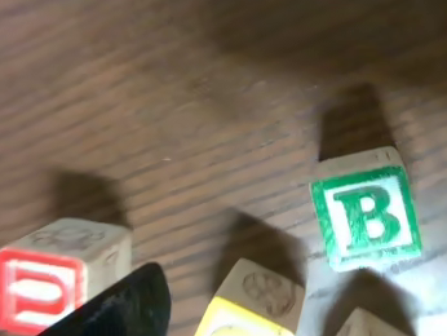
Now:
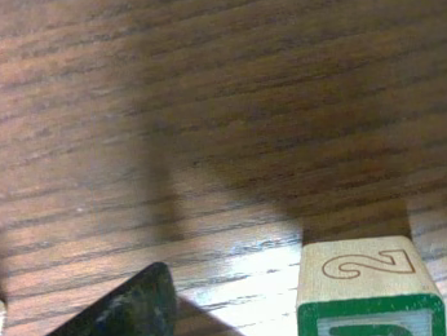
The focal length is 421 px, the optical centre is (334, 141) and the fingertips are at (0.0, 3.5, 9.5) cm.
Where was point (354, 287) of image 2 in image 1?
[346, 169]
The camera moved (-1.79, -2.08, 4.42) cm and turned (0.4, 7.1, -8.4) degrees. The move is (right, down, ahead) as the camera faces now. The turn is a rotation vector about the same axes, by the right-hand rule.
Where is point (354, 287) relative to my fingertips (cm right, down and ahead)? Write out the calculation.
Same point in image 1: (346, 169)
Lens distortion: small
With the camera's turn undone = (346, 169) rotated by (-0.4, -7.1, 8.4) degrees = (289, 170)
Disparity in y = 170 − 287 = -117 px
Pixels from centre = 170 − 141 = 29 px
Depth = (focal length × move down − pixels from centre × move ahead) ÷ disparity = (421 × (-2.08) − 29 × 4.42) ÷ (-117) = (-875.68 − 128.18) ÷ (-117) = -1003.86 ÷ (-117) = 8.6 cm
Right of the camera = (x − centre x) × depth ÷ focal length = (354 − 334) × 8.6 ÷ 421 = 0.4 cm
Down from the camera = (y − centre y) × depth ÷ focal length = (287 − 141) × 8.6 ÷ 421 = 3.0 cm
From the fingertips = (right, down, depth) − fingertips = (0.4, 3.0, 8.6) − (0.0, 3.5, 9.5) = (0.4, -0.5, -0.9) cm
Would closing now pinch that exact spot? yes
